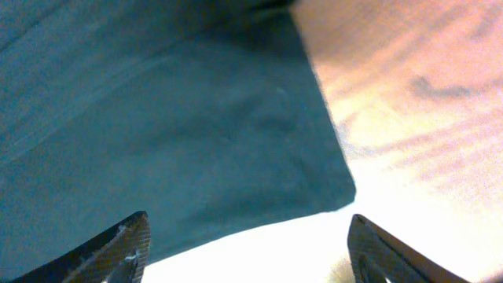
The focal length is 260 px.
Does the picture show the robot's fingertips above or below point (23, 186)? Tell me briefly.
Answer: The robot's fingertips appear below point (23, 186) in the picture.
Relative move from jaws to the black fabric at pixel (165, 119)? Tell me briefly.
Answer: 6.9cm left, 0.1cm up and 12.4cm forward, gripper frame.
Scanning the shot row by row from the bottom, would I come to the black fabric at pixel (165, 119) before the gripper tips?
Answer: No.
